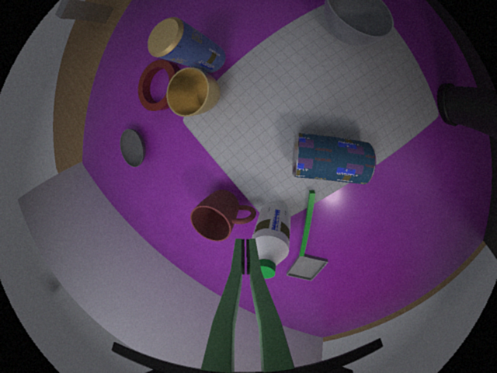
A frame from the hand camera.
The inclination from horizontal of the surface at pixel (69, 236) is 90°.
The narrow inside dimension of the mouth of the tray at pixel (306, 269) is 0.073 m.
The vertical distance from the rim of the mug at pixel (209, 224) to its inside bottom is 0.070 m.
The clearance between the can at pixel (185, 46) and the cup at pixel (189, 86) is 0.004 m.
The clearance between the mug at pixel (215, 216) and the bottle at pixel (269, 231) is 0.008 m.
